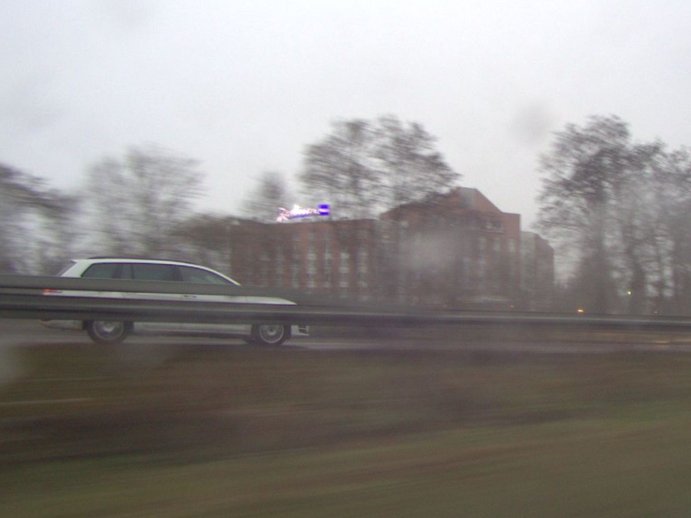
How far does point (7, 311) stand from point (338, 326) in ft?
13.9

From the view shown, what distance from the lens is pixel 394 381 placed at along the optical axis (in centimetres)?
799

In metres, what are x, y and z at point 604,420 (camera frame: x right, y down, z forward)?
(3.35, 2.01, 7.07)

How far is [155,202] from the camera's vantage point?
152 ft

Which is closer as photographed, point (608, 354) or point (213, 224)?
point (608, 354)

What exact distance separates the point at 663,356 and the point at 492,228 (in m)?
41.5

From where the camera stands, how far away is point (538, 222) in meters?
60.9

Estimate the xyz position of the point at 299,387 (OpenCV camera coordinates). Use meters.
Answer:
(-0.57, 1.56, 7.37)

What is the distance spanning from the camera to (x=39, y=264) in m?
7.75

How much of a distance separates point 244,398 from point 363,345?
7.32 ft

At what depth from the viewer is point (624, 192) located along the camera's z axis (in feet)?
151

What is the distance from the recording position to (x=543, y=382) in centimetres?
874

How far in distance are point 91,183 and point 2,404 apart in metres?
42.9

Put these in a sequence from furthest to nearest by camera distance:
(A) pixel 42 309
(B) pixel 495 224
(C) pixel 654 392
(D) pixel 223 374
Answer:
(B) pixel 495 224, (C) pixel 654 392, (A) pixel 42 309, (D) pixel 223 374

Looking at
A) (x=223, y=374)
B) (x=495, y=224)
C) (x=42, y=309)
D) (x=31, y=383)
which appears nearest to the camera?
(x=31, y=383)

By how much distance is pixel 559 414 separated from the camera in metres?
7.85

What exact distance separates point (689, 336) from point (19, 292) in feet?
37.9

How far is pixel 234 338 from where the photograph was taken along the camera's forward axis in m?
8.36

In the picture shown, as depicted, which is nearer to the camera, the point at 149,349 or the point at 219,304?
the point at 149,349

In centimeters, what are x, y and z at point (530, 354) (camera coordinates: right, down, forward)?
(321, 159, 969)

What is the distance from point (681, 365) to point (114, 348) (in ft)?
31.5

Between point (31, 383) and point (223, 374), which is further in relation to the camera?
point (223, 374)

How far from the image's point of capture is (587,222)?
167 ft
